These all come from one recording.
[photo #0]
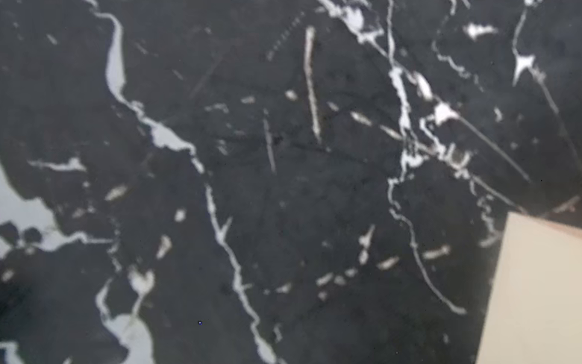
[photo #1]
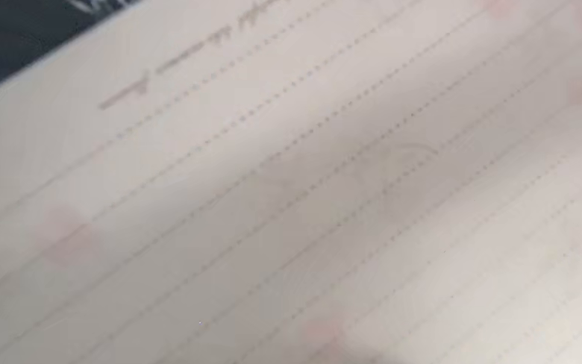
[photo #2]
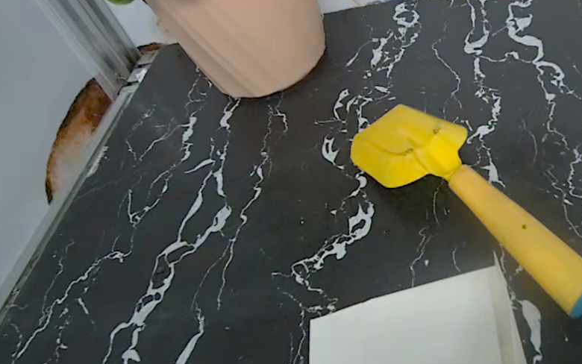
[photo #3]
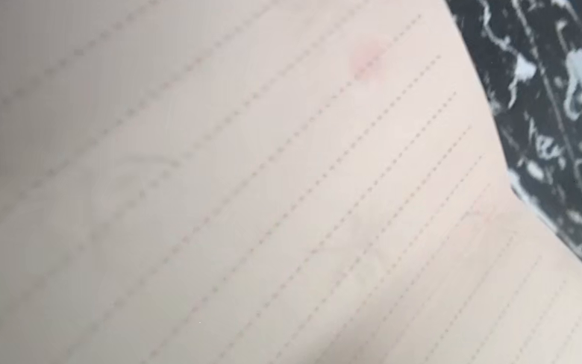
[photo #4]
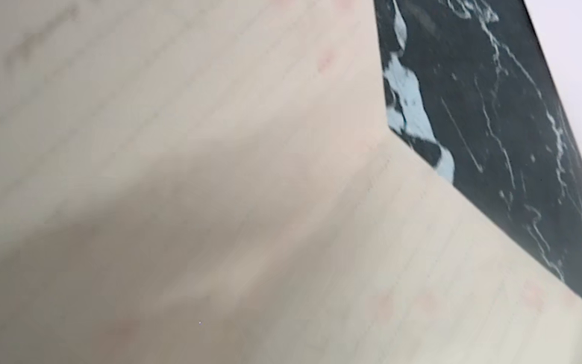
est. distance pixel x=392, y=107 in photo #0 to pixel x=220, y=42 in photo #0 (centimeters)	3.6
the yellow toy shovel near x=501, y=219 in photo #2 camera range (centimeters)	25.3
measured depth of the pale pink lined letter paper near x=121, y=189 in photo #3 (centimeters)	9.1
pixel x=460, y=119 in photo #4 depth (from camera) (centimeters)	17.0
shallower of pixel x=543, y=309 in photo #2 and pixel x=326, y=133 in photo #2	pixel x=543, y=309 in photo #2
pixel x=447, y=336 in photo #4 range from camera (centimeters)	15.3
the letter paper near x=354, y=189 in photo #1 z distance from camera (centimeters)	9.6
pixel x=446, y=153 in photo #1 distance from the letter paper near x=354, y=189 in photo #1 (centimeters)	1.9
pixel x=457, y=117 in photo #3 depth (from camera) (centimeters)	10.2
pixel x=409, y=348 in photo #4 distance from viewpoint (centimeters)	15.0
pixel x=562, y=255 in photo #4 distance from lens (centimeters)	16.5
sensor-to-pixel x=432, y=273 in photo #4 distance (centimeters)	15.6
